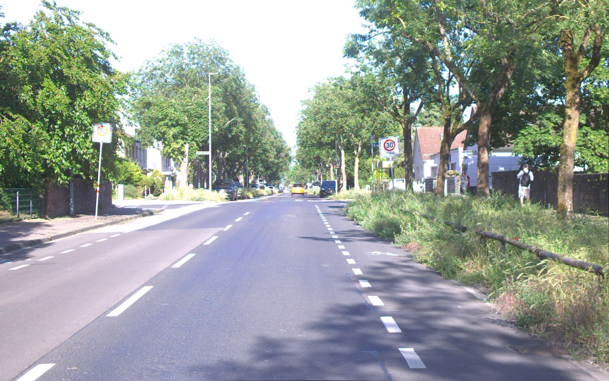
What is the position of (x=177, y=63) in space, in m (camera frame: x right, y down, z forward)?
(-9.13, -8.91, 79.16)

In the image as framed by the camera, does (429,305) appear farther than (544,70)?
No

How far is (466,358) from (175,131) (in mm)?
65064

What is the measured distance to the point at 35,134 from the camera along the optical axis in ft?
122

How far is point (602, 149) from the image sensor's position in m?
40.4

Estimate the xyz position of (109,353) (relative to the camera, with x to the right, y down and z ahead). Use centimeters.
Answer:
(-160, 137, 902)

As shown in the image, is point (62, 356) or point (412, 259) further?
point (412, 259)

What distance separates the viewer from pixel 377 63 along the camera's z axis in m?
49.3

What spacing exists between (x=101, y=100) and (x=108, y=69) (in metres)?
1.89

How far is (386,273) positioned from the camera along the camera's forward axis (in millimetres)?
16380

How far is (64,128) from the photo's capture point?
37.9 metres

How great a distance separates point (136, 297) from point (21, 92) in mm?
28252

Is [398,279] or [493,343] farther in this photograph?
[398,279]

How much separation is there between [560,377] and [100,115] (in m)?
31.7

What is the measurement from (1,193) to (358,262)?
1654 centimetres

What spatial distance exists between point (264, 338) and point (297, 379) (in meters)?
2.00

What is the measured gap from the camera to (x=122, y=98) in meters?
37.2

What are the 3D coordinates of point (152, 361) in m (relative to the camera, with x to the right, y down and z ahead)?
(-1.16, 1.34, 8.42)

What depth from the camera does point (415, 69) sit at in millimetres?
41275

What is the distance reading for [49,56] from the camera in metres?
36.8

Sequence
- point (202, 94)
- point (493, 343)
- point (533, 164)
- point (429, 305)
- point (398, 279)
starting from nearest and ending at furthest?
1. point (493, 343)
2. point (429, 305)
3. point (398, 279)
4. point (533, 164)
5. point (202, 94)

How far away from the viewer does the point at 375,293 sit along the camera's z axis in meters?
13.5

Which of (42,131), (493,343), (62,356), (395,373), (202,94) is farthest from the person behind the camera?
(202,94)
